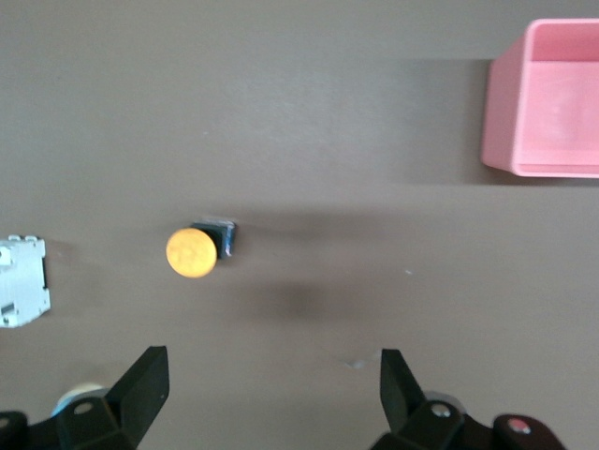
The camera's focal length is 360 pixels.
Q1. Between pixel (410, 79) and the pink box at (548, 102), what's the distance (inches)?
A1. Roughly 5.0 in.

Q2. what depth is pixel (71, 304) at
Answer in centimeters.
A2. Roughly 37.6 cm.

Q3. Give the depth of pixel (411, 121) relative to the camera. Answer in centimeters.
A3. Roughly 33.4 cm.

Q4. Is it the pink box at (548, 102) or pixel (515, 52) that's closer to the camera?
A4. Pixel (515, 52).

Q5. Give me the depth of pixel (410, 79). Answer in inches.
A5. Roughly 12.9 in.

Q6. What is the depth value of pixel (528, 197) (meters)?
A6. Roughly 0.343 m.

